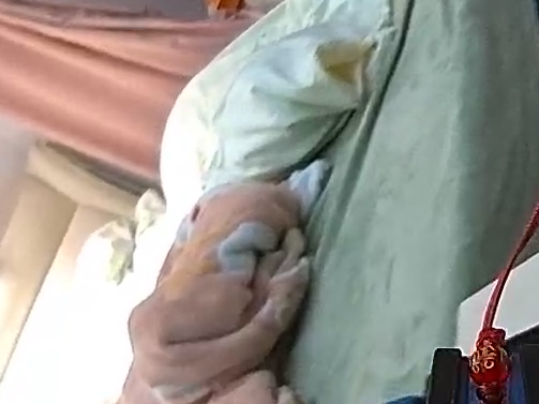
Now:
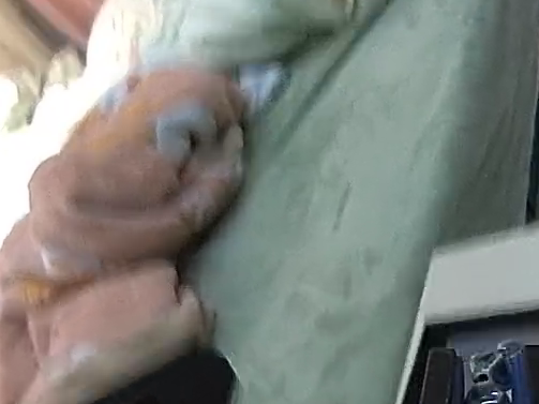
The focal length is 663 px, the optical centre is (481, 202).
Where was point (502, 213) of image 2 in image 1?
[532, 241]
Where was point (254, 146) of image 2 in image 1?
[314, 240]
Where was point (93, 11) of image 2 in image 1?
[157, 148]
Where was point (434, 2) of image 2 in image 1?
[428, 57]
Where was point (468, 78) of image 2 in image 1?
[469, 124]
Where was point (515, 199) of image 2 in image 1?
out of view
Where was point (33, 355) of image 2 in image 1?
out of view
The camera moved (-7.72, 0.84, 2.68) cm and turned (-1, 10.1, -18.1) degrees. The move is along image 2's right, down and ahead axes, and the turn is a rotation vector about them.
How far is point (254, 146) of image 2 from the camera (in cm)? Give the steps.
In image 1: (314, 240)
Lens distortion: too large to triangulate
Estimated depth ≈ 65.6 cm
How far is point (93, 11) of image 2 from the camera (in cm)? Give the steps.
In image 1: (157, 148)
Lens distortion: too large to triangulate
Estimated depth ≈ 187.3 cm
